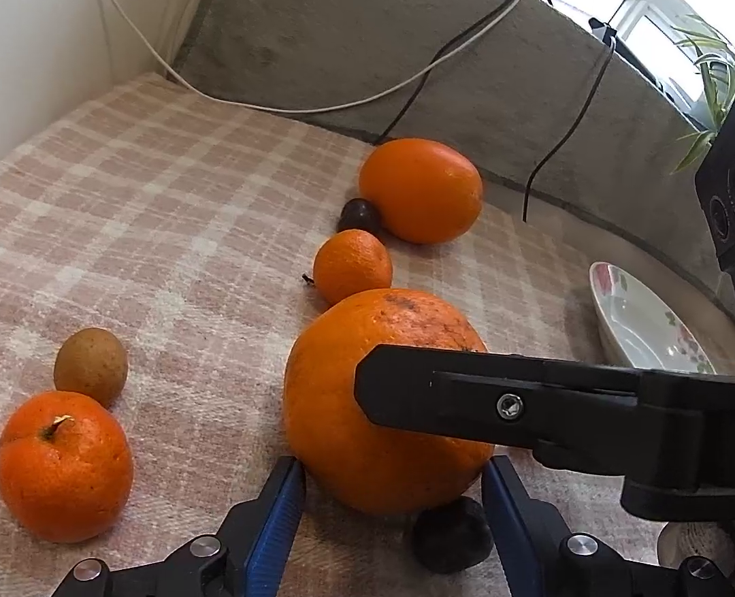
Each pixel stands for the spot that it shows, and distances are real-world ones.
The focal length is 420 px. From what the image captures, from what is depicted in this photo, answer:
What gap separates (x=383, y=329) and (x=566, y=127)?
0.339 meters

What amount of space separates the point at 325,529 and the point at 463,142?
1.135 feet

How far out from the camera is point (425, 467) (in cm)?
10.1

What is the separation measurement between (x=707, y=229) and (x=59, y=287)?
565 mm

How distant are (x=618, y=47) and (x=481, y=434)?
1.625 feet

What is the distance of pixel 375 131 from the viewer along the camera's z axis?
36.3 cm

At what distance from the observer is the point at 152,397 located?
0.125m

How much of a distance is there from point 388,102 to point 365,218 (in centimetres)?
17.4

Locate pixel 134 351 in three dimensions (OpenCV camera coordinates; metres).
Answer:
(-0.084, 0.016, 0.133)

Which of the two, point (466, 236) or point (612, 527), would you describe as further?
point (466, 236)

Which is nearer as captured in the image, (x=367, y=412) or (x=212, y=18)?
(x=367, y=412)

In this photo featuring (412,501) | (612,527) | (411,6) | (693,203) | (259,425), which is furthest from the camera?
(693,203)

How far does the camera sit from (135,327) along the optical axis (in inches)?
5.52

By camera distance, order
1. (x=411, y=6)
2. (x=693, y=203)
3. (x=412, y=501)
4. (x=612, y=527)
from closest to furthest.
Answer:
1. (x=412, y=501)
2. (x=612, y=527)
3. (x=411, y=6)
4. (x=693, y=203)

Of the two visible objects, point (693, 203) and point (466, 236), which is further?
point (693, 203)

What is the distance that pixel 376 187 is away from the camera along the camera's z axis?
0.240 metres

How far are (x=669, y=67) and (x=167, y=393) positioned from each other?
1.397 metres

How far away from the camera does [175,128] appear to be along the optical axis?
10.22 inches

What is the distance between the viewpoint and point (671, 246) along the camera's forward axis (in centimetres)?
38.9

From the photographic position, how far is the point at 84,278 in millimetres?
145

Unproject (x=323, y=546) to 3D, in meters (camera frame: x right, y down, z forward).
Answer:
(-0.015, 0.075, 0.111)

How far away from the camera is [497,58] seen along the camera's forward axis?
0.309 meters

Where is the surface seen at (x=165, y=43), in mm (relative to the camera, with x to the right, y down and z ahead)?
(-189, -244, 305)
